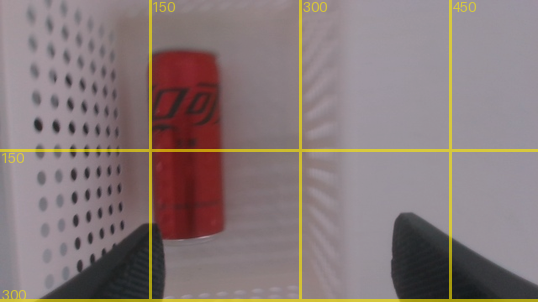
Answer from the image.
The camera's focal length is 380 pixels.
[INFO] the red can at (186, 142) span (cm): 13
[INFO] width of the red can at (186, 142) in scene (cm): 5
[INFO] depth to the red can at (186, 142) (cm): 26
